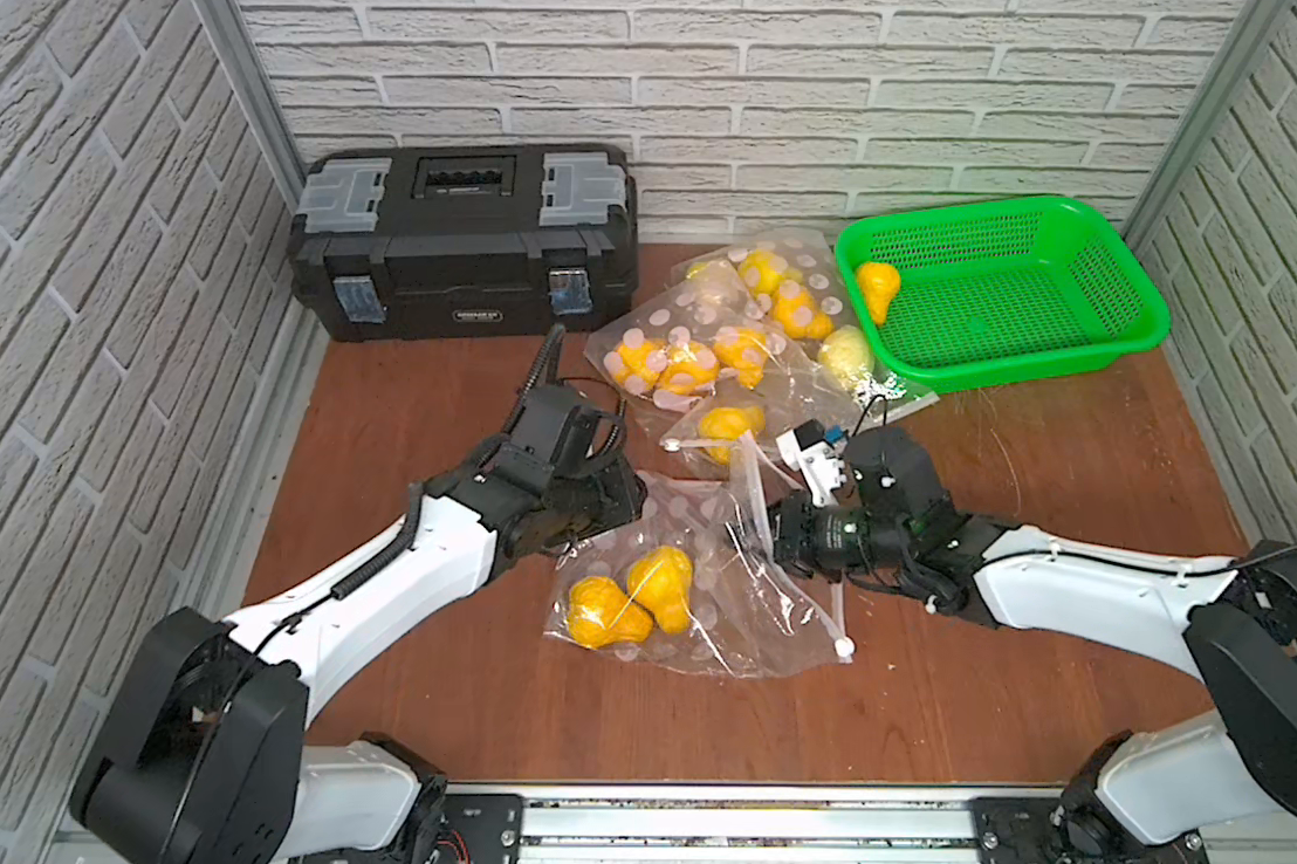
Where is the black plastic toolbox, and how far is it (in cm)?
(467, 240), 98.4 cm
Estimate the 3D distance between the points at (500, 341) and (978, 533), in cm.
65.1
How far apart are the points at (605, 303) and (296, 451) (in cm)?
41.0
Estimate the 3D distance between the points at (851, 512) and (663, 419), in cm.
31.3
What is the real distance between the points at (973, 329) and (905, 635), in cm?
42.7
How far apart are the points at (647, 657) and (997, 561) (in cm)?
38.3
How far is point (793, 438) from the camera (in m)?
0.837
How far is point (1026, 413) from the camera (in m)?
1.055
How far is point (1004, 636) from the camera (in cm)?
87.8
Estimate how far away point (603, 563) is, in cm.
91.6
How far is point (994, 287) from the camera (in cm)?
117.8
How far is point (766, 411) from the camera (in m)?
1.036
